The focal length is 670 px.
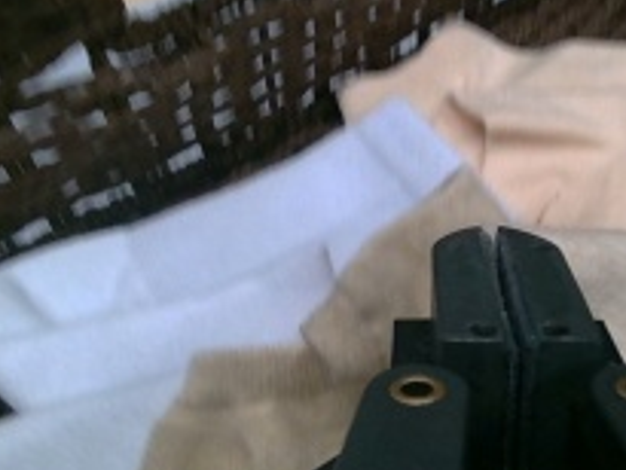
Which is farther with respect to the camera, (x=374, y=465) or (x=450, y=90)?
(x=450, y=90)

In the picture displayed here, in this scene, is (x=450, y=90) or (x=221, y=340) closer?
(x=221, y=340)

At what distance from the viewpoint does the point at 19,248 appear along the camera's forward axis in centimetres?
21.5

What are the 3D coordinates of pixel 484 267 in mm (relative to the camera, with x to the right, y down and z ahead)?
(27, 5, 101)

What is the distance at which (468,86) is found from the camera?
0.236 meters

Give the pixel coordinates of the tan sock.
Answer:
(386, 340)

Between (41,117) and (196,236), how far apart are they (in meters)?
0.052

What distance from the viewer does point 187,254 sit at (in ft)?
0.673

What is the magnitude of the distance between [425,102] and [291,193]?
5.8 cm

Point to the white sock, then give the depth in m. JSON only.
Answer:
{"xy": [154, 279], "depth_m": 0.202}

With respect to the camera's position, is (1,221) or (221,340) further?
(1,221)

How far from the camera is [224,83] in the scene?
0.216 meters

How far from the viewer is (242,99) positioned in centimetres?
22.6

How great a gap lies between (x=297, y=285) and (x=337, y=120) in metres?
0.085

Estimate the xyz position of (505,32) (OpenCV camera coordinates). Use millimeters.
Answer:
(79, -84, 266)

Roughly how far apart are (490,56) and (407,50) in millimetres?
32

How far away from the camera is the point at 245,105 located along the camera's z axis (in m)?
0.228

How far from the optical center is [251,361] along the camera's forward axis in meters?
0.144

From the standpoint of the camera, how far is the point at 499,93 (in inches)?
8.49
